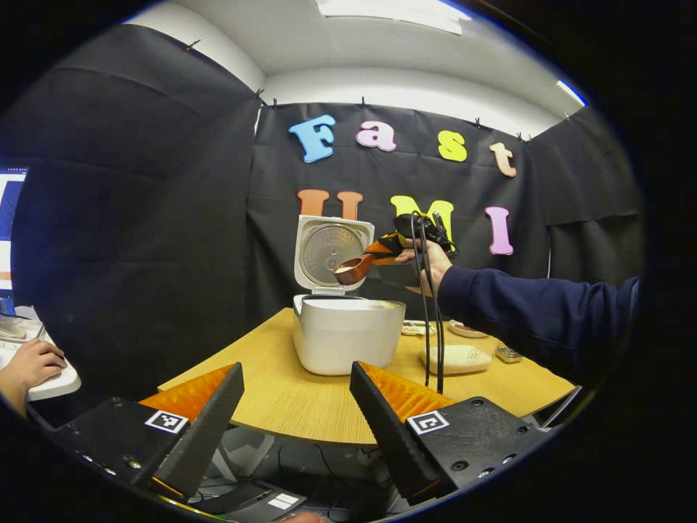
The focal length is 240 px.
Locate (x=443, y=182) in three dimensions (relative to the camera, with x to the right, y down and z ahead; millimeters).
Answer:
(509, -453, 1068)

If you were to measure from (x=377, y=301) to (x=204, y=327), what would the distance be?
75.1 cm

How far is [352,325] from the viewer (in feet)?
1.345

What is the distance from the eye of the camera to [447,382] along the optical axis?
0.426 m

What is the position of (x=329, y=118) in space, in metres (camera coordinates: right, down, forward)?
(-0.061, -0.903, 1.058)

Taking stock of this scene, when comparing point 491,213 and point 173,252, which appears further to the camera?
point 491,213

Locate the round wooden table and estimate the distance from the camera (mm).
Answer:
[294,407], 301 mm

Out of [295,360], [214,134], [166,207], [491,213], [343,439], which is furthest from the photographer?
[491,213]

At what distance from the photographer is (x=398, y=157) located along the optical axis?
3.530 feet

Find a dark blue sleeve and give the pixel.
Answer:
[533, 315]

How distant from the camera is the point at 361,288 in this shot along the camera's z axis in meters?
1.053

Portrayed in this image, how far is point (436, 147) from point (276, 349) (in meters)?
1.280

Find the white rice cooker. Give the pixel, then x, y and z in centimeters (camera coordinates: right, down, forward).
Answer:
(344, 337), at (-0.4, 15.8, 40.8)

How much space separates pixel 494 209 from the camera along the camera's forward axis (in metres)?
1.012

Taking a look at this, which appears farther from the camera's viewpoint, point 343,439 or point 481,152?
point 481,152

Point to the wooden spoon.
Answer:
(354, 269)

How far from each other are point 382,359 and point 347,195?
86.4 cm

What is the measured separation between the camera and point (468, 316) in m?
0.330

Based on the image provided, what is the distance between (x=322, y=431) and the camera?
249 mm

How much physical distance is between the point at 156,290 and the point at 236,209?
54.2 centimetres

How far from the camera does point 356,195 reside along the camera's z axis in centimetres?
107.6
